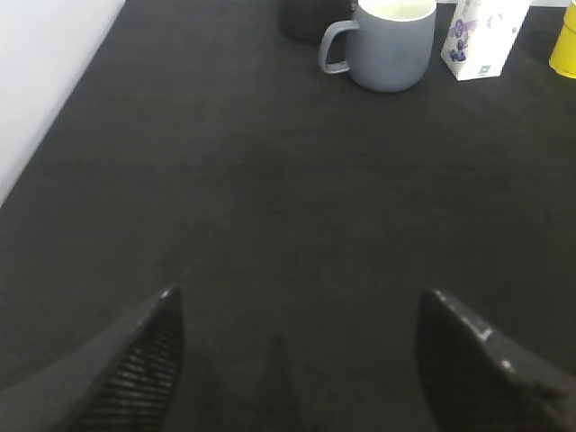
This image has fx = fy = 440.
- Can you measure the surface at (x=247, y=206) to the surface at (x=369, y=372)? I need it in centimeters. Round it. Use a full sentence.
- From the surface at (x=247, y=206) to the surface at (x=369, y=372) it is 16 centimetres.
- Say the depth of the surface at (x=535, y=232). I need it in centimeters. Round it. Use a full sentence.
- The camera depth at the surface at (x=535, y=232) is 35 centimetres.
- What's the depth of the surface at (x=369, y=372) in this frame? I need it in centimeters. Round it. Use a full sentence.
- From where the picture was taken, the surface at (x=369, y=372) is about 27 centimetres away.
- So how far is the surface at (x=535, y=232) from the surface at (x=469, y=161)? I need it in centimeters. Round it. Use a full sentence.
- The direct distance between the surface at (x=535, y=232) and the surface at (x=469, y=161) works out to 9 centimetres.
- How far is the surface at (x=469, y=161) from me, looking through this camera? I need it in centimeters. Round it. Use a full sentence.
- From the lens, the surface at (x=469, y=161) is about 40 centimetres away.
